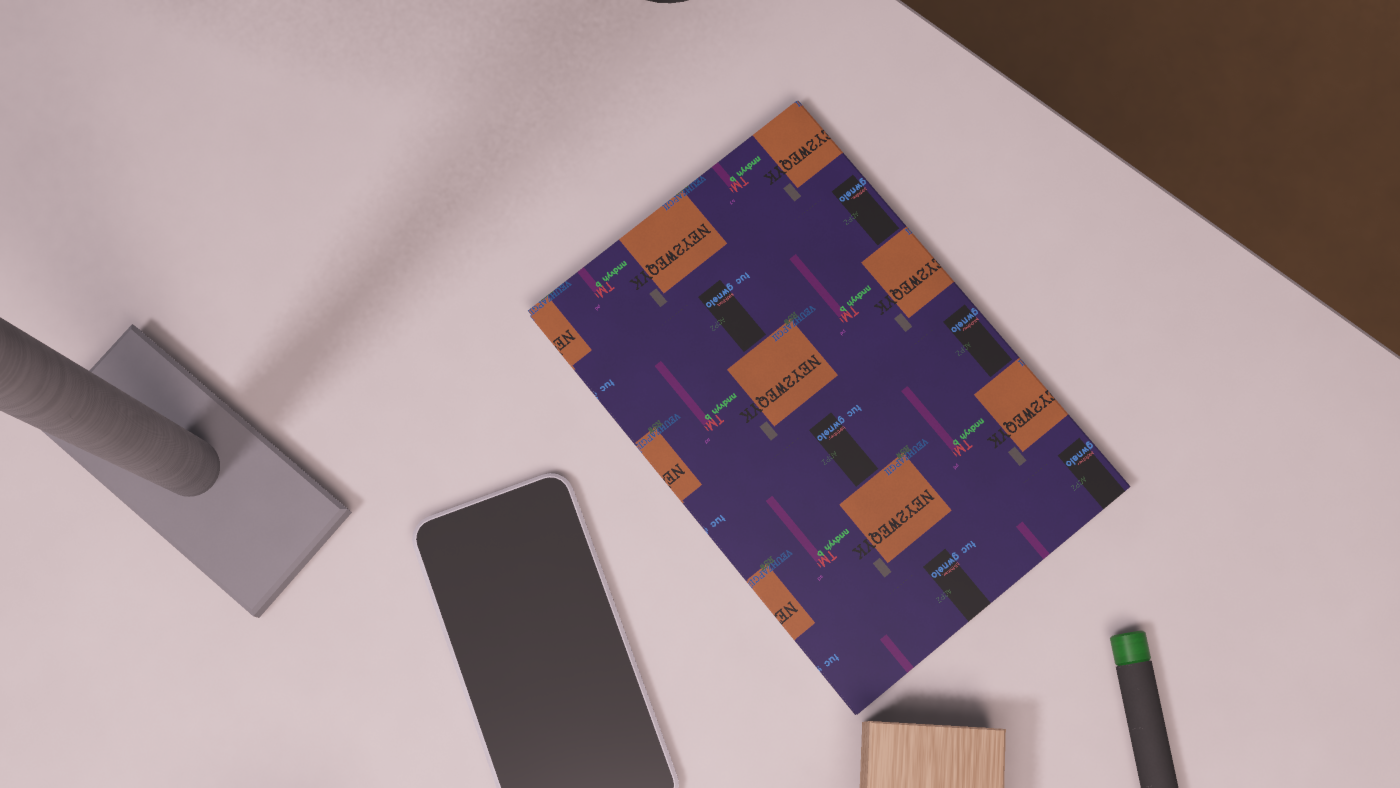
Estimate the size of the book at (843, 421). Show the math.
Real span ≈ 22.4 cm
Edges: (663, 205), (992, 600)
Span in pixels = √((992 - 663)² + (600 - 205)²) = 514 px
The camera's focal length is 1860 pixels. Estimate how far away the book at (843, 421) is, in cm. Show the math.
Depth = focal length × real span / span in pixels = 1860 × 22.4 / 514 = 81.1 cm
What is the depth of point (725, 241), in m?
0.821
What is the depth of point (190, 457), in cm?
75.4
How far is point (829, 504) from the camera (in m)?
0.800
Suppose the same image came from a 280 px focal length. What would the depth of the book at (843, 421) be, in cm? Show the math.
Depth = focal length × real span / span in pixels = 280 × 22.4 / 514 = 12.2 cm
